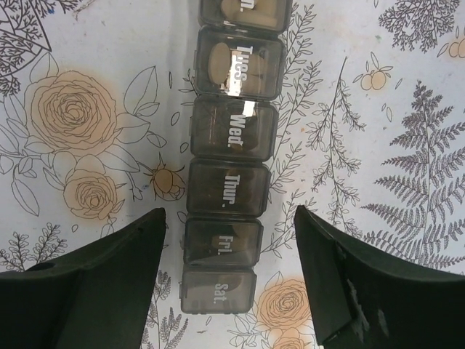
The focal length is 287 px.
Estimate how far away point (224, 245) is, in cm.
14.5
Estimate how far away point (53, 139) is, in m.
0.14
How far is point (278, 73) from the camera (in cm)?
12.9
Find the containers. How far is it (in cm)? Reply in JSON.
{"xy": [227, 145], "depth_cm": 13.2}
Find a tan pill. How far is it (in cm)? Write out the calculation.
Location: (218, 61)
Endpoints: (216, 84), (222, 43)
Size in the image = sqrt((222 - 216)**2 + (84 - 43)**2) = 41 px
Actual size ~ 1.8 cm
Depth = focal length * actual size / size in the image = 287 * 1.8 / 41 = 12.6 cm
